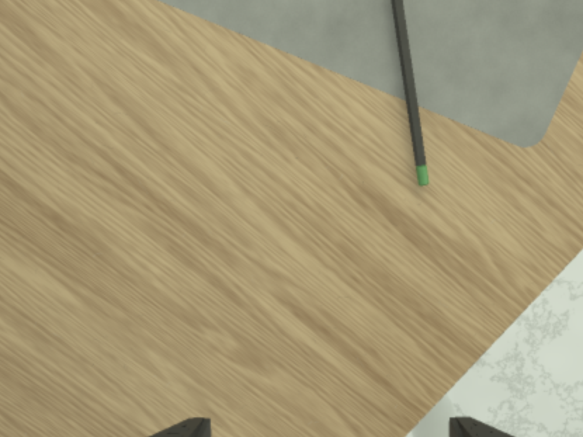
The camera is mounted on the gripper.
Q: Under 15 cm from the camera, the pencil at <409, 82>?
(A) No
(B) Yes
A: (A) No
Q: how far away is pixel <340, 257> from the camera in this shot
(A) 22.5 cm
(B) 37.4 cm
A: (B) 37.4 cm
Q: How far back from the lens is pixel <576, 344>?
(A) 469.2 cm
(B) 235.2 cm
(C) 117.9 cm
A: (C) 117.9 cm
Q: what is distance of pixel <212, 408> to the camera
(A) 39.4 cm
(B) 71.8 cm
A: (A) 39.4 cm
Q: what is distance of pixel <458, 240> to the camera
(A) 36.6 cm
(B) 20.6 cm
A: (A) 36.6 cm
